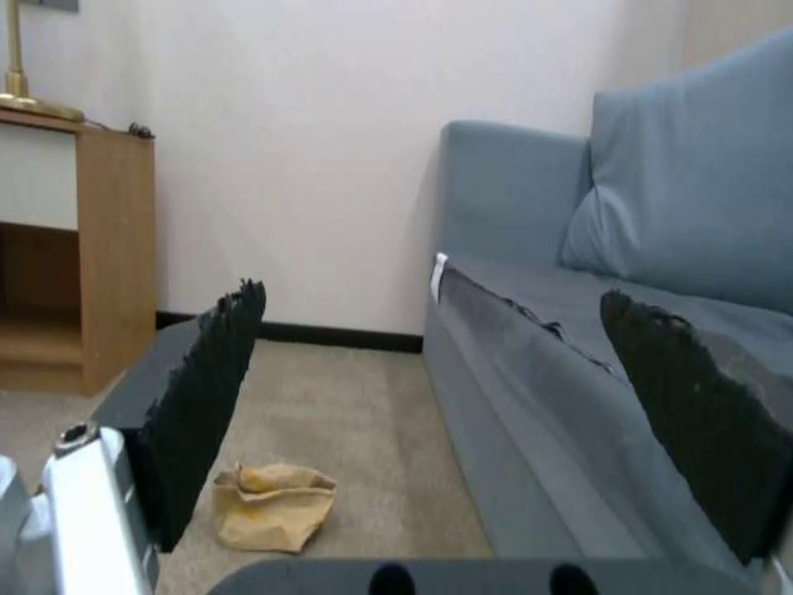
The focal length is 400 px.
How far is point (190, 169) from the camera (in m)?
1.21
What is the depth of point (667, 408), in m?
0.10
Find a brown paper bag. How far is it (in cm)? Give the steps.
Pixel: (271, 506)
Edges: (213, 504), (329, 510)
Size in the image = √((329 - 213)² + (510 - 504)²) = 116 px
Physical size ≈ 17.4 cm
Distance = focal length · physical size / size in the image = 400 · 17.4 / 116 = 60.0 cm
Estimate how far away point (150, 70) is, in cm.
115.9
